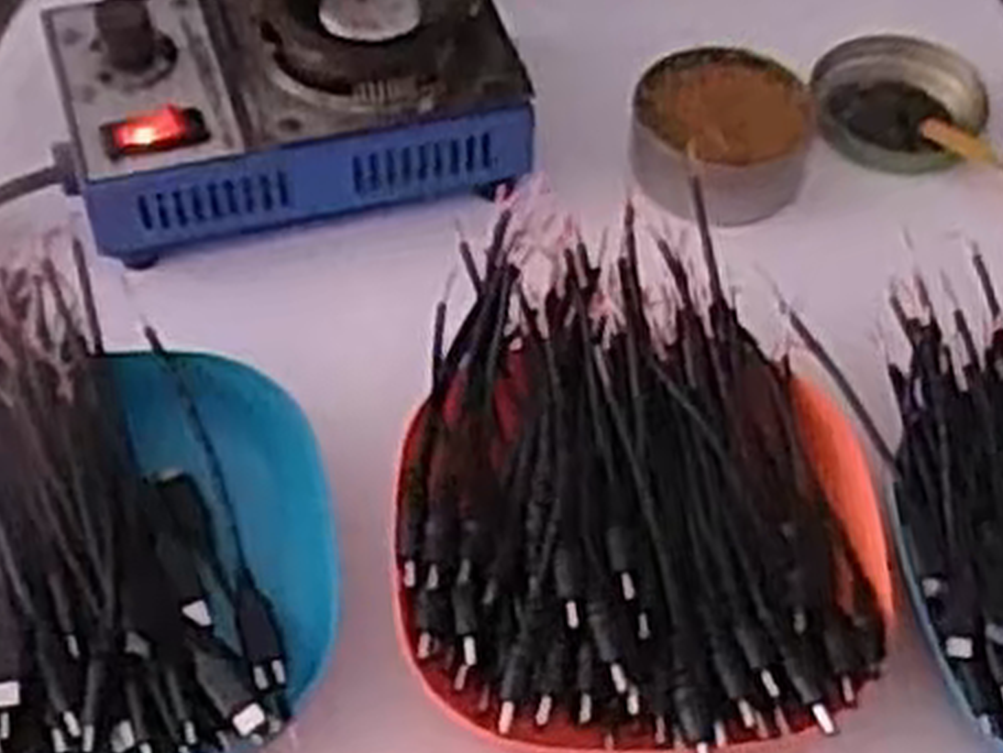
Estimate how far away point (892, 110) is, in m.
0.613
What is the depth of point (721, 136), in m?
0.566
